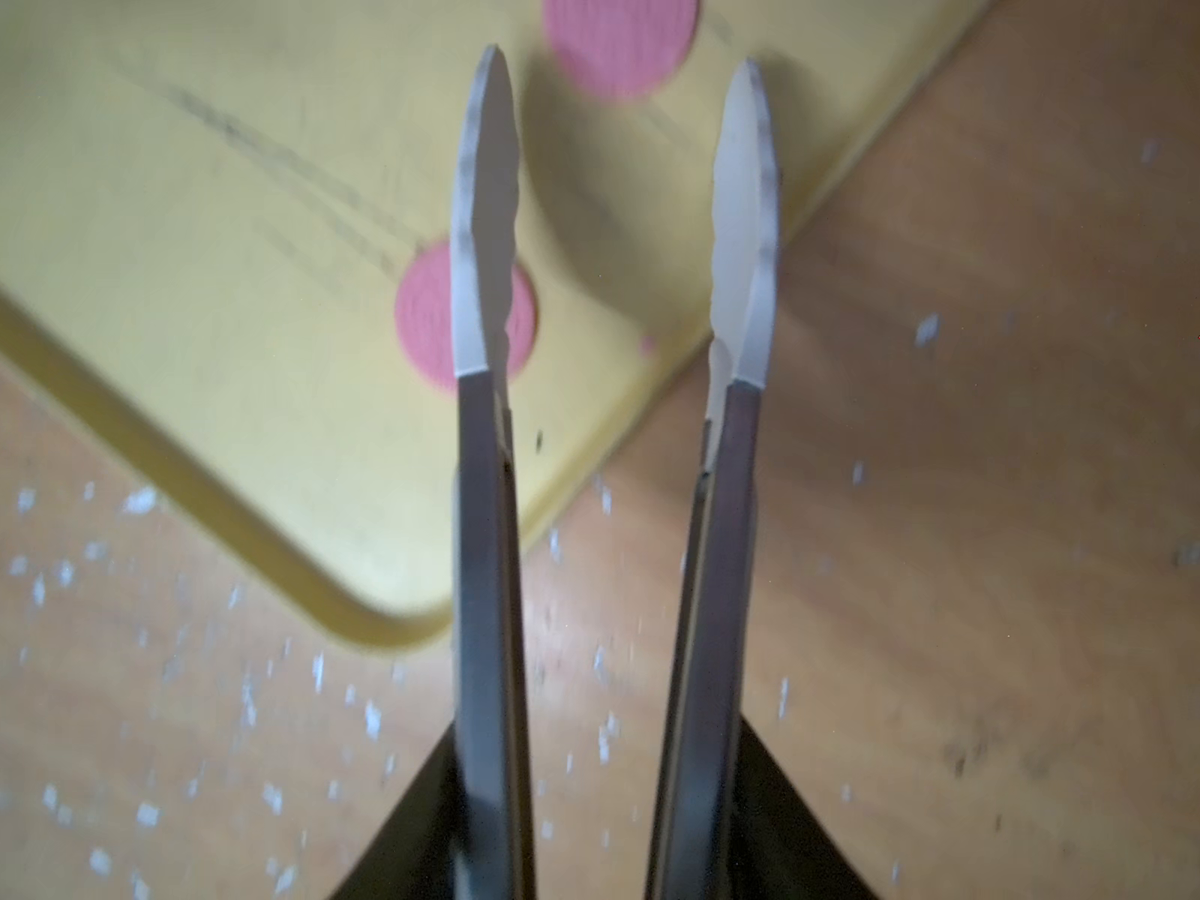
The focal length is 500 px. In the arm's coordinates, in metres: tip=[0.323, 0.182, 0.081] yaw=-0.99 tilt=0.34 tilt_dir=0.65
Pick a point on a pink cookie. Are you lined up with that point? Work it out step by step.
Pink cookie: pixel (618, 42)
Spot straight below the gripper: (593, 582)
Offset right in the image ≈ 0.005 m
Offset up in the image ≈ 0.148 m
Image right, in the arm's axes = (cos(yaw), sin(yaw)) = (cos(-0.99), sin(-0.99)) = (0.549, -0.836)
Image up, in the arm's axes = (-sin(yaw), cos(yaw)) = (0.836, 0.549)
Move = offset right * image right + offset up * image up = 0.005 * (0.549, -0.836) + 0.148 * (0.836, 0.549) = (0.126, 0.077) m
New position = tip + move = (0.323, 0.182) + (0.126, 0.077) = (0.449, 0.259) m
Length of the move = sqrt(0.126^2 + 0.077^2) = 0.148 m
Lined up (within 0.02 m)? 0.148 >= 0.02, so no
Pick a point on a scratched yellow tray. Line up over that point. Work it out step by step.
Scratched yellow tray: pixel (158, 182)
Spot straight below the gripper: (593, 582)
Offset right in the image ≈ -0.132 m
Offset up in the image ≈ 0.116 m
Image right, in the arm's axes = (cos(yaw), sin(yaw)) = (cos(-0.99), sin(-0.99)) = (0.549, -0.836)
Image up, in the arm's axes = (-sin(yaw), cos(yaw)) = (0.836, 0.549)
Move = offset right * image right + offset up * image up = -0.132 * (0.549, -0.836) + 0.116 * (0.836, 0.549) = (0.025, 0.174) m
New position = tip + move = (0.323, 0.182) + (0.025, 0.174) = (0.348, 0.356) m
Length of the move = sqrt(0.025^2 + 0.174^2) = 0.176 m
Lined up before the move (within 0.02 m)? 0.176 >= 0.02, so no
